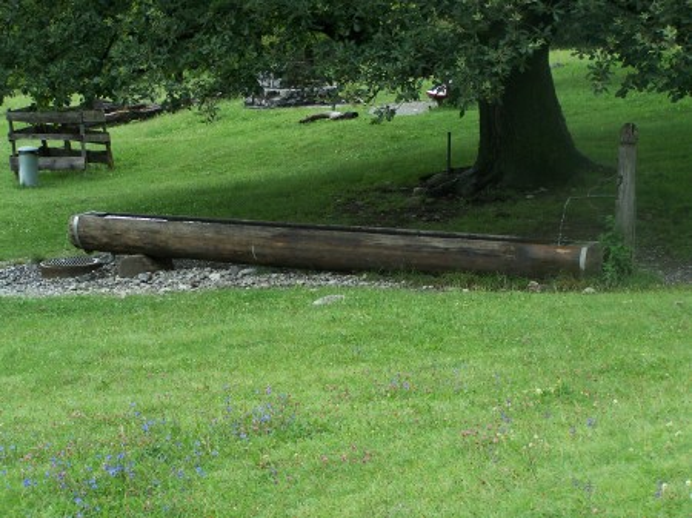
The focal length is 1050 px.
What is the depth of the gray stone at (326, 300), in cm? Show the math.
Endpoints: (312, 302), (344, 296)
Actual size ~ 34.8 cm
Apparent size = sqrt((344 - 312)**2 + (302 - 296)**2) = 33 px
Depth = focal length * actual size / apparent size = 1050 * 34.8 / 33 = 1107.3 cm
